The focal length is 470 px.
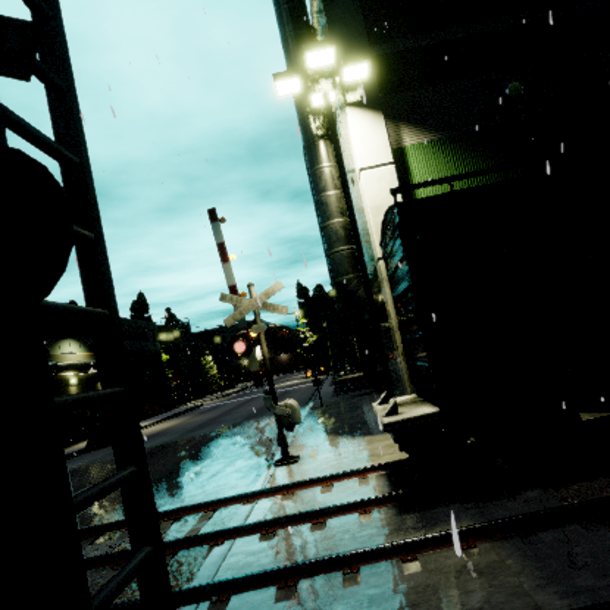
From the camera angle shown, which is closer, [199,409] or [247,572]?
[247,572]

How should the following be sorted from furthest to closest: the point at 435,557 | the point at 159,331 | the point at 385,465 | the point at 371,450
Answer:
the point at 159,331, the point at 371,450, the point at 385,465, the point at 435,557

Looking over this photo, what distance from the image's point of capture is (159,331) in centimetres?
7163

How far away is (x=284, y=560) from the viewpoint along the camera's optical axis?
6.59 m

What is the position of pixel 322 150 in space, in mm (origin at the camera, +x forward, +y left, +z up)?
(13957, -571, 4479)

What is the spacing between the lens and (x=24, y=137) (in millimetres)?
2592

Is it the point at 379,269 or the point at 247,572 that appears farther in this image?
the point at 379,269

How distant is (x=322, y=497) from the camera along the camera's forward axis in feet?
29.9

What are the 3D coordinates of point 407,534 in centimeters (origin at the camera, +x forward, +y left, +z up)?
(647, -148, -328)

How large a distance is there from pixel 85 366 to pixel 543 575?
132 feet

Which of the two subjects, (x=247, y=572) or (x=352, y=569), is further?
(x=247, y=572)

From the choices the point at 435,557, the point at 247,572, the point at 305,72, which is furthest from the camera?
the point at 305,72

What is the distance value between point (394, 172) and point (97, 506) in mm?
13017

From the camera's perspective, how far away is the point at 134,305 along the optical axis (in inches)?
2584

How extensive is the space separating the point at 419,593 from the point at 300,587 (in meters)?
1.57

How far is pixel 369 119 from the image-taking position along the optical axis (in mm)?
12990

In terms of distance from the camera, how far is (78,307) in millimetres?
2626

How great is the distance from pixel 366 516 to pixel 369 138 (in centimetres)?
970

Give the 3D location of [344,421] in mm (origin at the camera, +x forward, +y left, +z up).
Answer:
(18425, -1631, -4634)

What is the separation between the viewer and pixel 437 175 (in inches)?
508

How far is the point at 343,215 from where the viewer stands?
13.8 meters

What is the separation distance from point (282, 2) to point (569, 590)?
15.9 meters

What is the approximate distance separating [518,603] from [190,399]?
7224cm
